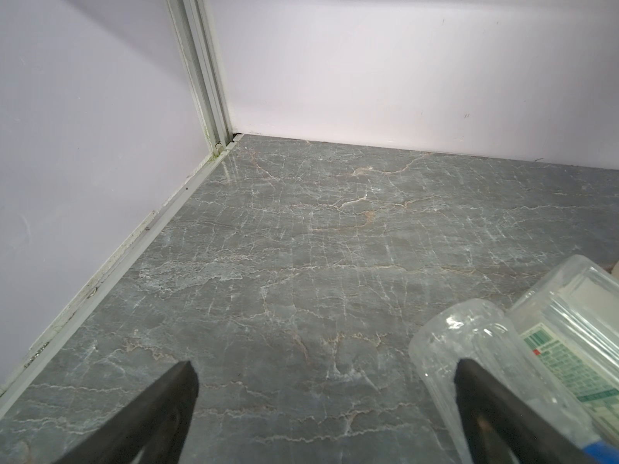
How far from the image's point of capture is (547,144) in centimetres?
36.4

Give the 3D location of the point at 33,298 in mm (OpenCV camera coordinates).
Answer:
(-239, 54, 238)

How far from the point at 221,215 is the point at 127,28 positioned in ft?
0.718

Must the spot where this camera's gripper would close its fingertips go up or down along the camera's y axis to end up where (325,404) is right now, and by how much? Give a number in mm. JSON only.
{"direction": "down", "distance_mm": 56}

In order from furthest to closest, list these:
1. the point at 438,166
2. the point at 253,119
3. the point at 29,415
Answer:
the point at 253,119
the point at 438,166
the point at 29,415

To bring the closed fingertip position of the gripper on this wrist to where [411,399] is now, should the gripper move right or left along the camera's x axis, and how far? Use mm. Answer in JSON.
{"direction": "right", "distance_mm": 64}

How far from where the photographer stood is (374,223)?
11.27 inches

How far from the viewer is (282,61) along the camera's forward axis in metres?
0.385

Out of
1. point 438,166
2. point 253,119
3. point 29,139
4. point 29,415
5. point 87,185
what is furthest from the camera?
point 253,119

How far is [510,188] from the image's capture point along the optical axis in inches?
12.53

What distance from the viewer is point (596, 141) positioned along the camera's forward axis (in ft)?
1.135

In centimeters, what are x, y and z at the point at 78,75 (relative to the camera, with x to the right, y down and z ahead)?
(-21.8, -13.8, 25.5)

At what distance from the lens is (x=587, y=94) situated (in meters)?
0.322

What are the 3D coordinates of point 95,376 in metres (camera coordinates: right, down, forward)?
(-0.151, 0.096, 0.193)

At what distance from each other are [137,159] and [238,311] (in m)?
0.235

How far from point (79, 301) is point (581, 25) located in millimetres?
626

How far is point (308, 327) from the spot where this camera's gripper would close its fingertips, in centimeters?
11.6

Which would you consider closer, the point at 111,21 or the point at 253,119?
the point at 111,21

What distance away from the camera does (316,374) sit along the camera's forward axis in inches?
7.30

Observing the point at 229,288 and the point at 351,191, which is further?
the point at 351,191

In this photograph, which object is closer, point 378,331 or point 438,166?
point 378,331

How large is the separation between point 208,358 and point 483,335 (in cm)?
18.2

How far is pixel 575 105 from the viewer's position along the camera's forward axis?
0.332 metres

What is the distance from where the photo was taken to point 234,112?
451mm

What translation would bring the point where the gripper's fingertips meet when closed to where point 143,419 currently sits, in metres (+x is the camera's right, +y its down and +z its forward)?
(-0.048, -0.002, -0.022)

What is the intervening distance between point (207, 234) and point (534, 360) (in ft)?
0.917

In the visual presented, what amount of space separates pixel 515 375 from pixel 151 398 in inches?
6.10
